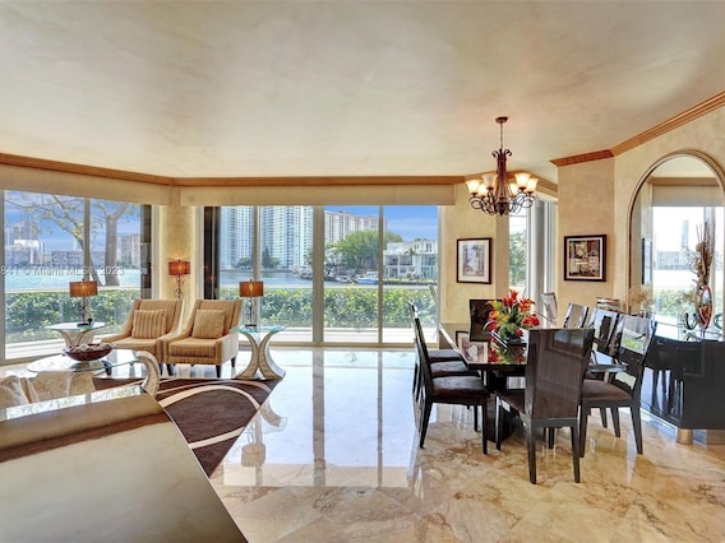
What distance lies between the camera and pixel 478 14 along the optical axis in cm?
211

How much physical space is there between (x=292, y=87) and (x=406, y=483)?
285cm

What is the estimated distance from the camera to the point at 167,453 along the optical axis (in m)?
1.04

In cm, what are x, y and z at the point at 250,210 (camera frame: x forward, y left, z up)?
(685, 185, 101)

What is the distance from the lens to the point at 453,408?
401 cm

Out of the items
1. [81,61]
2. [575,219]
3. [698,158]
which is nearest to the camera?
[81,61]

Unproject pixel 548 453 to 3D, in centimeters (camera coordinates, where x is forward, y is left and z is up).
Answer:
(302, -138, -135)

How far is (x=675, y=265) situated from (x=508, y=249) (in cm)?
238

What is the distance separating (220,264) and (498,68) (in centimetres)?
546

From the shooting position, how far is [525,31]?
2.26m

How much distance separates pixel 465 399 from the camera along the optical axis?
3060 mm

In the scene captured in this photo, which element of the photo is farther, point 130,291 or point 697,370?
point 130,291

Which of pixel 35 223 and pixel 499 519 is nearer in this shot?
pixel 499 519

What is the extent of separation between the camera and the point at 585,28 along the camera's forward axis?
223cm

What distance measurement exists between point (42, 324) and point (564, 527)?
667cm

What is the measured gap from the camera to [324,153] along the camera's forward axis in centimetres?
491

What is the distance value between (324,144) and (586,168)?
302cm

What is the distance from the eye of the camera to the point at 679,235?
364 centimetres

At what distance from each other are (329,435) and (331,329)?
3.47 meters

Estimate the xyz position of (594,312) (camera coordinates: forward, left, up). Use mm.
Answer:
(3914, -2226, -398)

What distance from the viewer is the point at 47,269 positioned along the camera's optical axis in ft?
19.0

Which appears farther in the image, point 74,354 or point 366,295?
point 366,295

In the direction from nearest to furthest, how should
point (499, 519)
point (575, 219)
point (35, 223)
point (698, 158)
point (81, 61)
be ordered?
point (499, 519) < point (81, 61) < point (698, 158) < point (575, 219) < point (35, 223)
